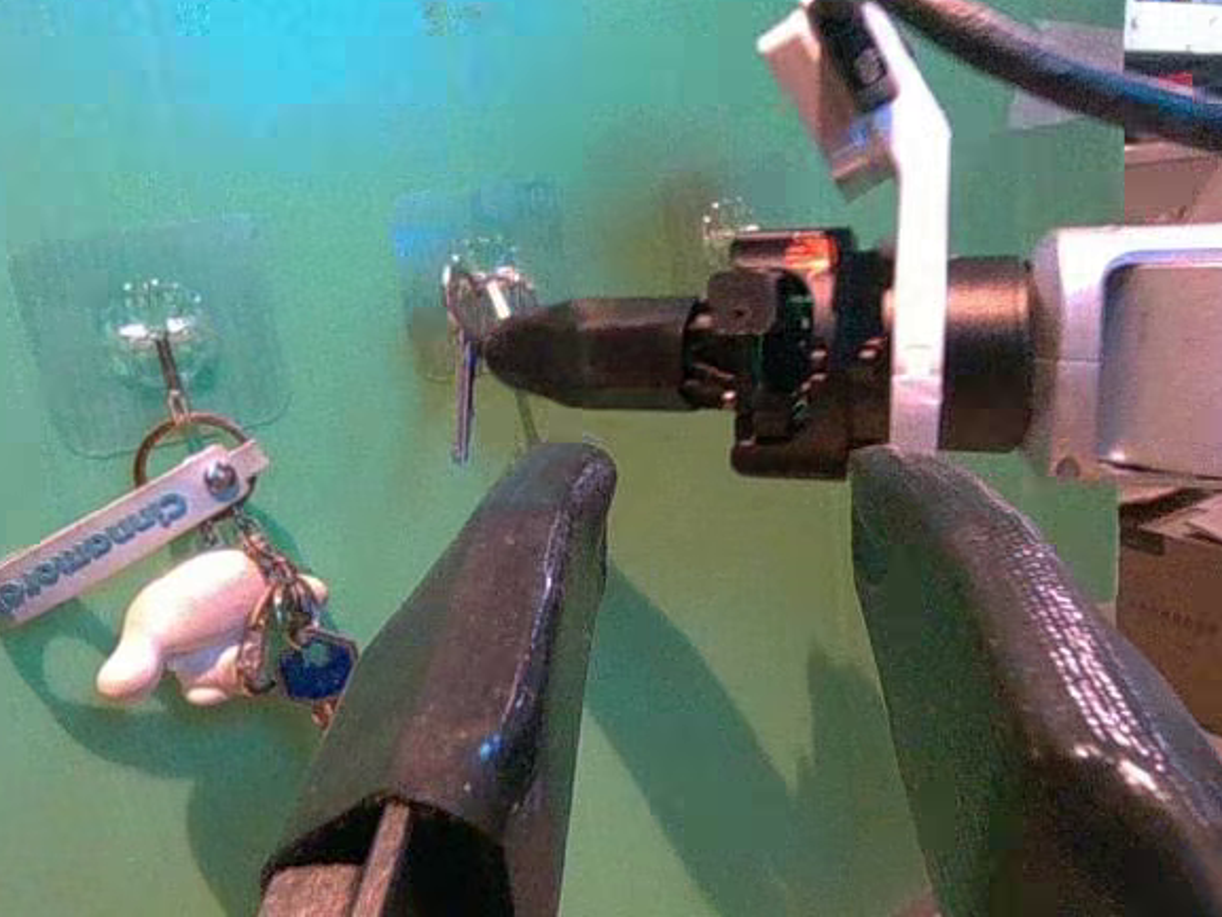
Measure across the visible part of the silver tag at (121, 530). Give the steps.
Real size ≈ 1.5 cm
Endpoints: (108, 506), (138, 560)
Apparent size = √((138 − 108)² + (560 − 506)²) = 62 px
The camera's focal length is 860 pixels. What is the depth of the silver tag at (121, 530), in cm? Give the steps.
Distance from the camera = focal length × real size ÷ apparent size = 860 × 1.5 ÷ 62 = 20.8 cm
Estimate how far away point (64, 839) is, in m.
0.222
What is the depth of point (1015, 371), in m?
0.187
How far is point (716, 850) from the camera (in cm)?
33.6
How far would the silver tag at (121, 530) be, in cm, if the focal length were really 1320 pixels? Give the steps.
Distance from the camera = focal length × real size ÷ apparent size = 1320 × 1.5 ÷ 62 = 31.9 cm
